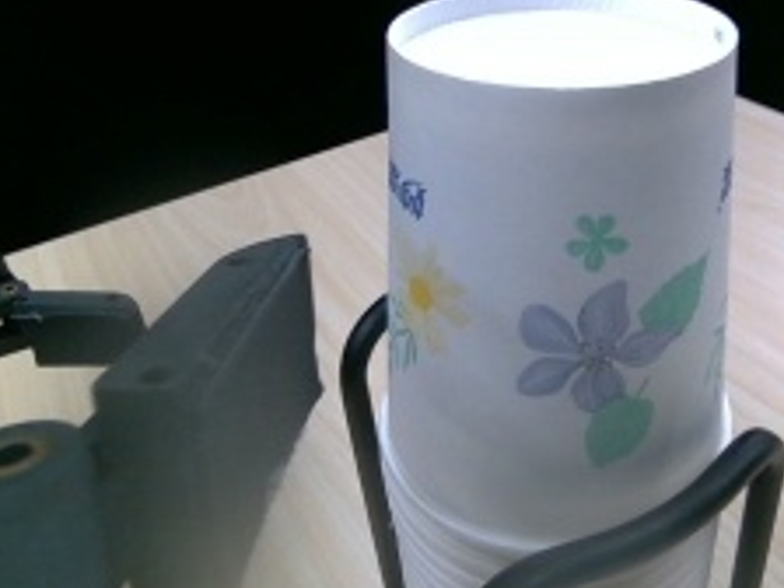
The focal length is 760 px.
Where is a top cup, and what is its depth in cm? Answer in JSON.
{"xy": [561, 82], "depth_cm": 9.7}
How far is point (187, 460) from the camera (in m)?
0.07
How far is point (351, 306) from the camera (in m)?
0.38
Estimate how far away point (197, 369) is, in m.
0.07
